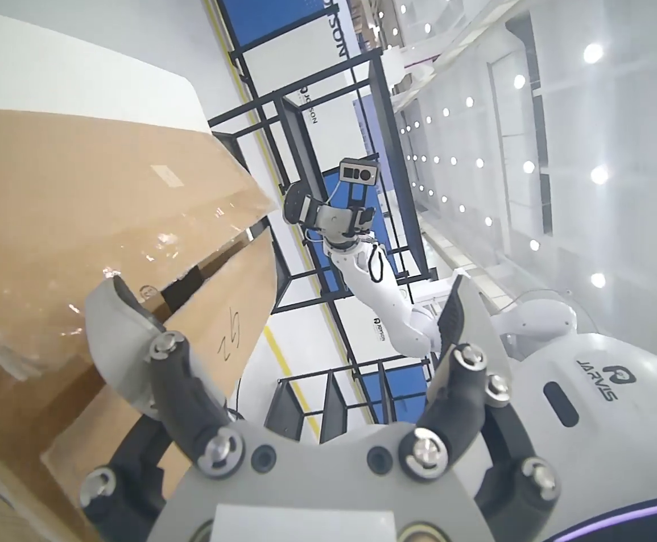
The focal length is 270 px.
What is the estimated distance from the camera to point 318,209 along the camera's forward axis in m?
0.427

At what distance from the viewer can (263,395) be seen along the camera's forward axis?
1.738m

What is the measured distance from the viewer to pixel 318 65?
2540 mm

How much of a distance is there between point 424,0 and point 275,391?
20.038 ft

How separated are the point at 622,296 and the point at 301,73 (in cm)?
551.9

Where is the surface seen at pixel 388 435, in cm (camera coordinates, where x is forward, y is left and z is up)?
(6.2, -1.4, -3.7)

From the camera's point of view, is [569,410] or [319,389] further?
[319,389]

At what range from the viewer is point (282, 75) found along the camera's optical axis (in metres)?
2.580

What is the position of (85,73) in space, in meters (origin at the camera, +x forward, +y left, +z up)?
(0.323, 0.323, 0.262)

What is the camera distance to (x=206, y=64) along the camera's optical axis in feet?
6.586

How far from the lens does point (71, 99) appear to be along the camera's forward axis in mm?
300

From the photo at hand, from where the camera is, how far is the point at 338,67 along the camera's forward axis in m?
0.823

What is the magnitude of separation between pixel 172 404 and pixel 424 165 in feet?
21.365

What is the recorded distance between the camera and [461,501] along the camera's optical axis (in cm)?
5.0

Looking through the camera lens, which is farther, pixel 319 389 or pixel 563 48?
pixel 563 48

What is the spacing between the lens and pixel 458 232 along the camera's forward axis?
5.712m

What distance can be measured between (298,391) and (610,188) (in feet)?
16.420

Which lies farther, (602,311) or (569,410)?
(602,311)

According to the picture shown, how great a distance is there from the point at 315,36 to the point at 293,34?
0.205 m

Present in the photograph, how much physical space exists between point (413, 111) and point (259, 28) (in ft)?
13.039

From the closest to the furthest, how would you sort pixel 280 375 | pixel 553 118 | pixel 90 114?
pixel 90 114 → pixel 280 375 → pixel 553 118

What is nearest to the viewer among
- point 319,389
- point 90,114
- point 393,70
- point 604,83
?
point 90,114

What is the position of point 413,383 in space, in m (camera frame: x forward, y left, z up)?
(3.498, -1.093, -1.435)
